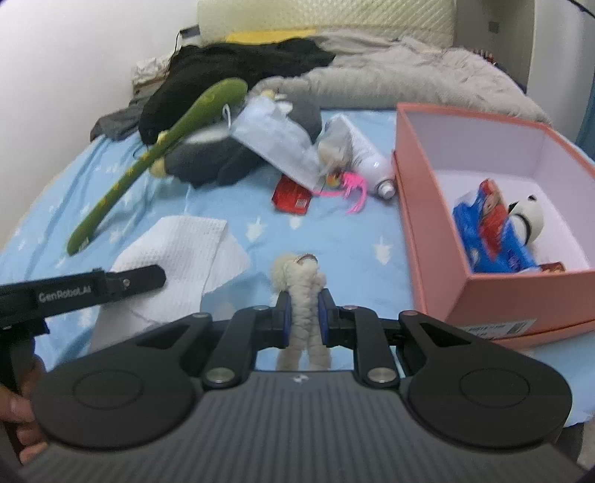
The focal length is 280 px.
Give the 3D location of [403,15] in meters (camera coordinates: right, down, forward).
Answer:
(0.668, -1.412, 1.319)

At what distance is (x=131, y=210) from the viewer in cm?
42.9

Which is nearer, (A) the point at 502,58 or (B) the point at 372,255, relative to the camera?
(B) the point at 372,255

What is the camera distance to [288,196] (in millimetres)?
407

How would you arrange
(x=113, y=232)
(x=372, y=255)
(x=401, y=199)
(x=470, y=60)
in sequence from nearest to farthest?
(x=372, y=255), (x=401, y=199), (x=113, y=232), (x=470, y=60)

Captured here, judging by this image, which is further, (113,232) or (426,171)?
(113,232)

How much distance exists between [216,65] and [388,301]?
65.1cm

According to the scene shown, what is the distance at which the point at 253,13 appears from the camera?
1.431 m

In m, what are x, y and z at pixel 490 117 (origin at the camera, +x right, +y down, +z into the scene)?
(0.310, -0.185, 0.350)

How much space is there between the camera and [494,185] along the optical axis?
229 millimetres

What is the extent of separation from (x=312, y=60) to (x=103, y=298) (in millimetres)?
846

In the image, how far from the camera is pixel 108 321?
0.183 m

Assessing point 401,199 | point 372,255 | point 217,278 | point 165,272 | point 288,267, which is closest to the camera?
point 288,267

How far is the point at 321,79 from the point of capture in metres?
0.608

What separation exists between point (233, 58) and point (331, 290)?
0.638m

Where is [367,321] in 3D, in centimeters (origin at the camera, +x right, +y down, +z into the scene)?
(2.2, 3.0, 8.7)

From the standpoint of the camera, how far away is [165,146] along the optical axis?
0.405 m

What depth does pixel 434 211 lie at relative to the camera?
210 millimetres

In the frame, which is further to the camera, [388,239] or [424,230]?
[388,239]

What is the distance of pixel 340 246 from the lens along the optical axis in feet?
1.074

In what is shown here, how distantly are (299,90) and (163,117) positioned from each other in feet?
1.157

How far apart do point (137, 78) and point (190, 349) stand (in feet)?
6.924

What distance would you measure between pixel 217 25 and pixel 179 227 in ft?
6.490
